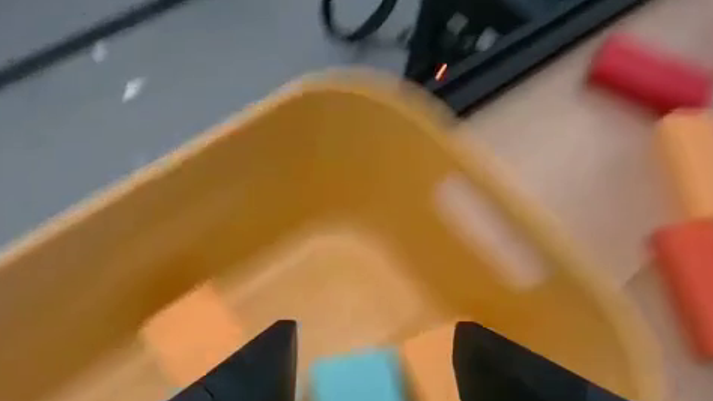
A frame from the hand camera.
Operator: If the hand keeps moving straight where it points, how far until the fingertips are level with the light blue block at [360, 397] in inches?
Robot: 1.8 inches.
Operator: Is my end effector aligned on the light blue block at [360, 397] inside 0.74 inches? True or false?
Robot: False.
